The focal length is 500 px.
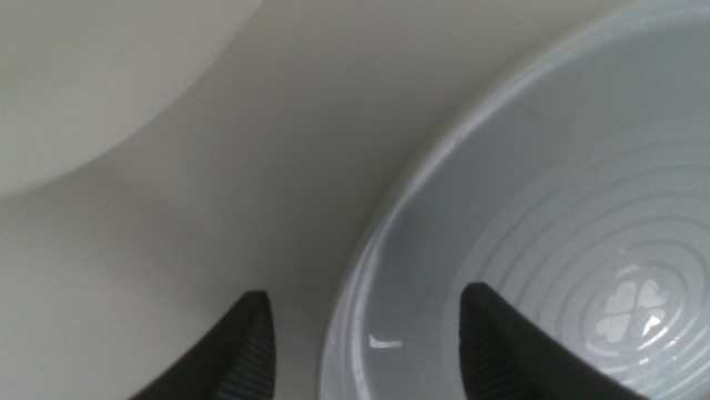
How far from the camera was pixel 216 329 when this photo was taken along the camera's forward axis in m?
0.10

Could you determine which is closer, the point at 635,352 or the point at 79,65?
the point at 79,65

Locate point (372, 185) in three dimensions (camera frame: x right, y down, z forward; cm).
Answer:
(0.4, -0.3, 11.5)

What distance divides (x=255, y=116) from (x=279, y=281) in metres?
0.04

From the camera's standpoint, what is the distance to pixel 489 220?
4.85 inches

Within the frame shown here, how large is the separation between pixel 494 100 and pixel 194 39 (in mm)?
64

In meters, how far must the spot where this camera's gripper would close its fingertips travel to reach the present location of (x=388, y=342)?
0.01

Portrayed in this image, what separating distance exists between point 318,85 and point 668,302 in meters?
0.12

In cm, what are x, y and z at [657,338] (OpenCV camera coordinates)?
(8.9, 4.1, 14.9)

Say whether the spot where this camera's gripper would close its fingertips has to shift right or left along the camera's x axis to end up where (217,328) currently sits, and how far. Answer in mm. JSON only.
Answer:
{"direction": "left", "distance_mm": 30}

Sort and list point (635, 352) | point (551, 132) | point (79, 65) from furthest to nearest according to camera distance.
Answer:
1. point (635, 352)
2. point (551, 132)
3. point (79, 65)

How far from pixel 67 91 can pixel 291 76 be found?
43 millimetres

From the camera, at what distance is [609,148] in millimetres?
121

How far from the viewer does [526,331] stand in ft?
0.30

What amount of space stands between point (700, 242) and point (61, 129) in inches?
6.26

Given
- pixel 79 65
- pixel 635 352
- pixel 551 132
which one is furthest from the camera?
pixel 635 352

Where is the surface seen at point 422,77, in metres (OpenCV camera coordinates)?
(0.014, -0.026, 0.106)

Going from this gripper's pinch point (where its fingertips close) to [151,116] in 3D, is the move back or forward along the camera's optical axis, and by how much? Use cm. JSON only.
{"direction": "back", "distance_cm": 1.8}

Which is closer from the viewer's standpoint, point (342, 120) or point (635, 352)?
point (342, 120)

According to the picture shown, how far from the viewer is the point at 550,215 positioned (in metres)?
0.13

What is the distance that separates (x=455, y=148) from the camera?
114 mm

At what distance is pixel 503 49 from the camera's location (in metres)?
0.11

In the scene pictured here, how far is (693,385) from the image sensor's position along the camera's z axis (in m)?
0.16

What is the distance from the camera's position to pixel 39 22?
0.302ft

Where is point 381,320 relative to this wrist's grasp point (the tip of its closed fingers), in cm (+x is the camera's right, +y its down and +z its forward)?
(0.3, 0.0, 0.9)

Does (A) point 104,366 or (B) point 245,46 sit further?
(A) point 104,366

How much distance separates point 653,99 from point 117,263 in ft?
0.42
